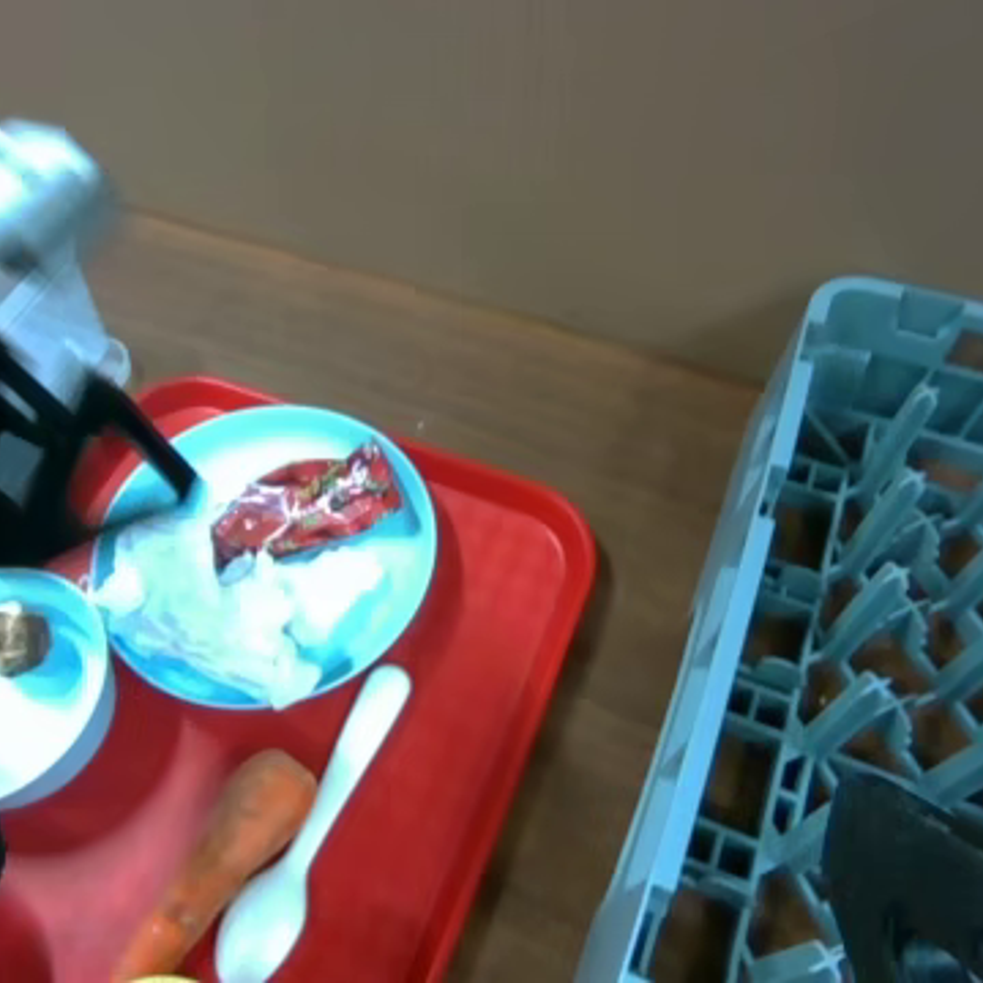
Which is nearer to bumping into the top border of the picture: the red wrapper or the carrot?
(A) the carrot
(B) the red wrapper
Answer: B
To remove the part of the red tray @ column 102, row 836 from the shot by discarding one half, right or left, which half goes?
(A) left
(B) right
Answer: A
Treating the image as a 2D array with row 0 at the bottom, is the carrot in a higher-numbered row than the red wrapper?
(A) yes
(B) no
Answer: B
